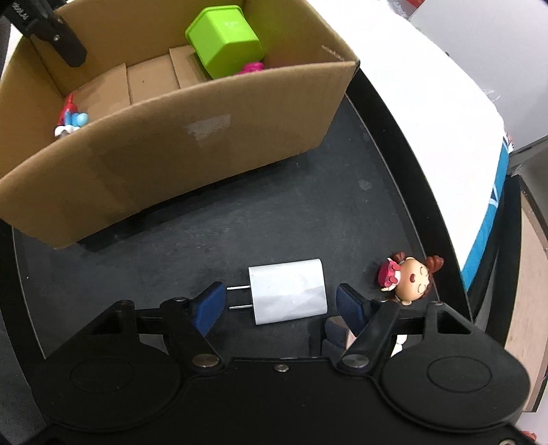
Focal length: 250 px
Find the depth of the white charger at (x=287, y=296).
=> 15.8 centimeters
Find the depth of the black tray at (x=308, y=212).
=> 19.4 centimeters
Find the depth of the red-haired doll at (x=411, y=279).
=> 16.8 centimeters
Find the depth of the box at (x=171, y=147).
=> 10.3 centimeters
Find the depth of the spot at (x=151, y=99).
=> 7.7 centimeters
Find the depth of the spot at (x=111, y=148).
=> 8.3 centimeters
